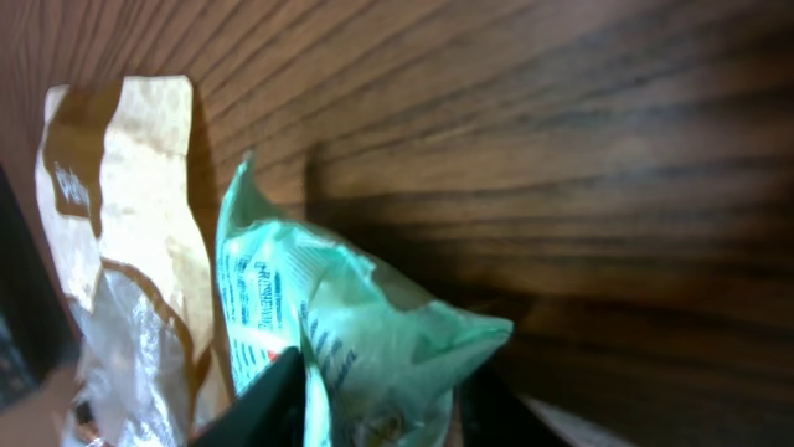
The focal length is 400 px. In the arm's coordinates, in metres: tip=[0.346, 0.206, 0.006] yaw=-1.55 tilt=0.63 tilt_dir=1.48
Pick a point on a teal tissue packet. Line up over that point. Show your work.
Teal tissue packet: pixel (315, 297)
Going straight down, the gripper lands at: (392, 369)
Error right in the image ≈ -0.011 m
Error up in the image ≈ 0.021 m
Image right, in the arm's axes = (cos(yaw), sin(yaw)) = (cos(-1.55), sin(-1.55)) = (0.021, -1.000)
Image up, in the arm's axes = (-sin(yaw), cos(yaw)) = (1.000, 0.021)
Move = error right * image right + error up * image up = -0.011 * (0.021, -1.000) + 0.021 * (1.000, 0.021) = (0.021, 0.011) m
Target = tip + move = (0.346, 0.206) + (0.021, 0.011) = (0.367, 0.217) m
Distance to move = sqrt(0.021^2 + 0.011^2) = 0.024 m
Already lined up (within 0.02 m)? 0.024 >= 0.02, so no
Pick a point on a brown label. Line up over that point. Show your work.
Brown label: pixel (72, 153)
Going straight down, the gripper lands at: (392, 369)
Error right in the image ≈ -0.165 m
Error up in the image ≈ 0.032 m
Image right, in the arm's axes = (cos(yaw), sin(yaw)) = (cos(-1.55), sin(-1.55)) = (0.021, -1.000)
Image up, in the arm's axes = (-sin(yaw), cos(yaw)) = (1.000, 0.021)
Move = error right * image right + error up * image up = -0.165 * (0.021, -1.000) + 0.032 * (1.000, 0.021) = (0.029, 0.166) m
Target = tip + move = (0.346, 0.206) + (0.029, 0.166) = (0.375, 0.372) m
Distance to move = sqrt(0.029^2 + 0.166^2) = 0.169 m
Already lined up (within 0.02 m)? 0.169 >= 0.02, so no
